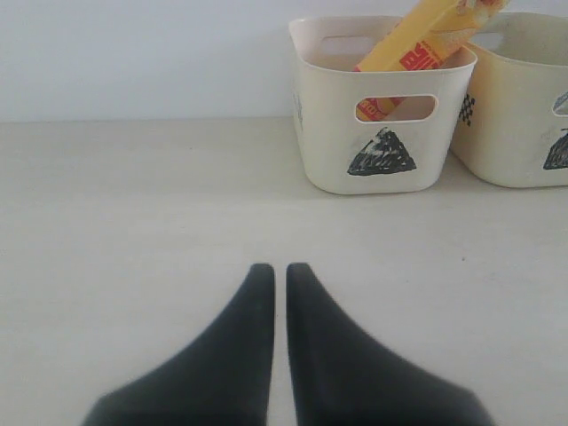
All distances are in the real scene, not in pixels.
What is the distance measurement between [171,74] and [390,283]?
43.4 centimetres

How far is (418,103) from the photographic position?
1.516ft

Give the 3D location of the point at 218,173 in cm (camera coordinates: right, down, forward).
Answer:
(-7.6, -2.4, 52.2)

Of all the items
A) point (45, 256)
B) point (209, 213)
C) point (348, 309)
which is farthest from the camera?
point (209, 213)

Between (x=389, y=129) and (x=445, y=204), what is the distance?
4.28 inches

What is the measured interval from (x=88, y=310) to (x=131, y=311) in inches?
1.33

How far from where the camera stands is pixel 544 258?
0.393 metres

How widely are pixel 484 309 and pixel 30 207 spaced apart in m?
0.443

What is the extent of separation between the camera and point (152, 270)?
38.1 centimetres

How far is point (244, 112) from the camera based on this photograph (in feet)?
2.179

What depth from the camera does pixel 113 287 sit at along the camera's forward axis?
363 millimetres

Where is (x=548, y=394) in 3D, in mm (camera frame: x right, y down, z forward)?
(172, 129, 284)

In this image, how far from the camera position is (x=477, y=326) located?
1.082 ft

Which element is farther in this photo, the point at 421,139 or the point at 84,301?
the point at 421,139

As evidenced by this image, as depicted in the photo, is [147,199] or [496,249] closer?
[496,249]

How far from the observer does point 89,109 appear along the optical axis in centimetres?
64.5

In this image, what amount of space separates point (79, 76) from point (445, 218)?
20.42 inches

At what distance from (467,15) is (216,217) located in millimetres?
305

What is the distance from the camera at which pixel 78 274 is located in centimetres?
37.6

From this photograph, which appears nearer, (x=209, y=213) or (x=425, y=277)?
(x=425, y=277)

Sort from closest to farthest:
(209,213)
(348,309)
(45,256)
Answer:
(348,309)
(45,256)
(209,213)

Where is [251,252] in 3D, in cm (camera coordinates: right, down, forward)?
(-2.8, 5.4, 40.0)

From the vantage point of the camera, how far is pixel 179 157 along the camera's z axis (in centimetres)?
55.6
